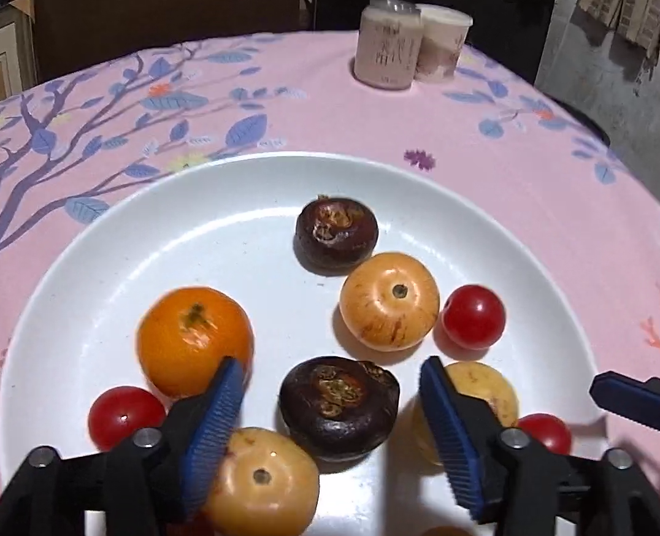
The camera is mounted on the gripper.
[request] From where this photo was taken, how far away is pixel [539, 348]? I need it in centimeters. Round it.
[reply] Depth: 16 centimeters.
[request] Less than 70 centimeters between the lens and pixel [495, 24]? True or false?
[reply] false
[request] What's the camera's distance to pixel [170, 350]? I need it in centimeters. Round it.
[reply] 12 centimeters from the camera.
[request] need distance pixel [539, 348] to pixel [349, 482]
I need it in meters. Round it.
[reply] About 0.11 meters.
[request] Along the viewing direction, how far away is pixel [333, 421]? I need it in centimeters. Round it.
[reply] That's 12 centimeters.
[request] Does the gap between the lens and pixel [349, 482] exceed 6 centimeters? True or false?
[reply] true
